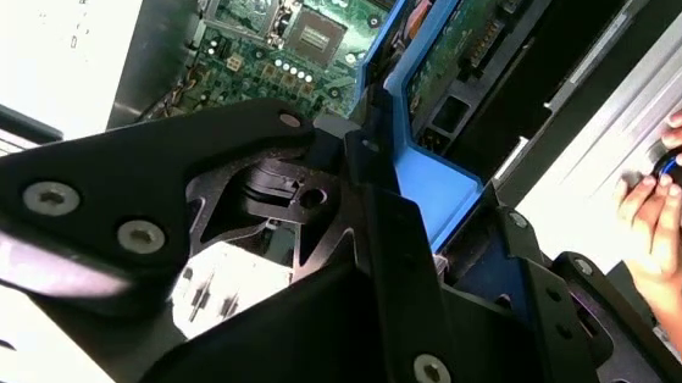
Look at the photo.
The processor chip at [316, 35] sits 417 mm from the camera.
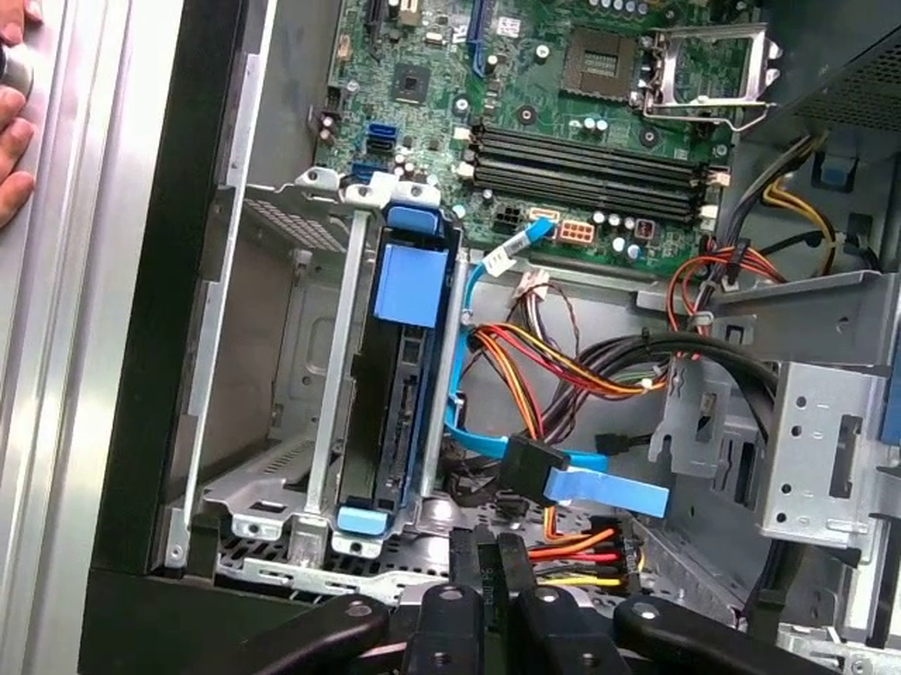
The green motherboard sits 335 mm from the camera.
